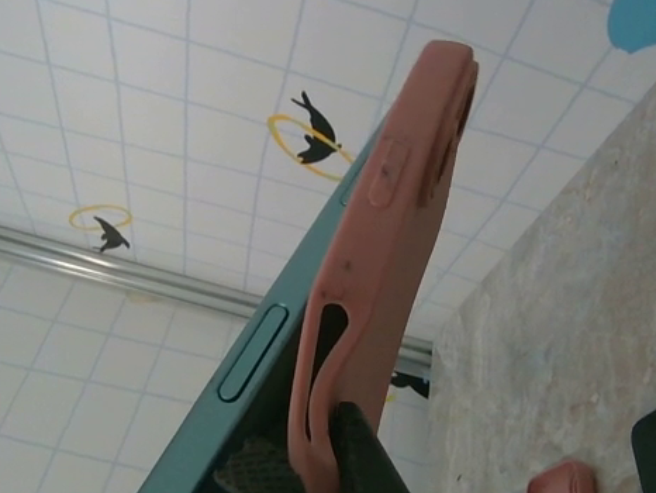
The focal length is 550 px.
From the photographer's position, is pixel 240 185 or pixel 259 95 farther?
pixel 240 185

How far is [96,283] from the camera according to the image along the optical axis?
2.627ft

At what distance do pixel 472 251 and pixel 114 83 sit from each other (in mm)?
430

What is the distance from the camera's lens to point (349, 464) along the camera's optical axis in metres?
0.07

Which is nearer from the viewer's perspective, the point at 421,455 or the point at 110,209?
the point at 110,209

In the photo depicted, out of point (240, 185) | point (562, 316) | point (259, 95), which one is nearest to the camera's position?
point (562, 316)

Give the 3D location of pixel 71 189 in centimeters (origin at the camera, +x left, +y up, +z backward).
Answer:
(32.8, 7.3, -68.9)

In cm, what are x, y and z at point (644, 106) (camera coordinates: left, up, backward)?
(-24.1, 10.7, -42.2)

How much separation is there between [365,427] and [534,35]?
16.55 inches

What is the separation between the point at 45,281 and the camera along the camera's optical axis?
784mm

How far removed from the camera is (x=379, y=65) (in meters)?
0.47

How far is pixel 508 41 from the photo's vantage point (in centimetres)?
43.1

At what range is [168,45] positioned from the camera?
0.49 meters

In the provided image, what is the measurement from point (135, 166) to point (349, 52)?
0.995 ft

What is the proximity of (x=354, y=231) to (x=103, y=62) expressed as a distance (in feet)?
1.66

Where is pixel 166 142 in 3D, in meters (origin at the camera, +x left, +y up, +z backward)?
(0.176, 0.113, -0.593)

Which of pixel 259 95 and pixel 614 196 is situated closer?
pixel 614 196

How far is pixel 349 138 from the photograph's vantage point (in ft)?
1.78

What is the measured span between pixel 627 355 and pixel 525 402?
0.13 metres

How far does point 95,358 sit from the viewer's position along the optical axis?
0.74 m

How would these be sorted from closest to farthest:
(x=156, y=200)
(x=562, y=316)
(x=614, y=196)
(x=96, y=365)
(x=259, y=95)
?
(x=614, y=196), (x=562, y=316), (x=259, y=95), (x=156, y=200), (x=96, y=365)

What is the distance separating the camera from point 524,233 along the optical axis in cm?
58.1

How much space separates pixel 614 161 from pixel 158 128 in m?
0.43
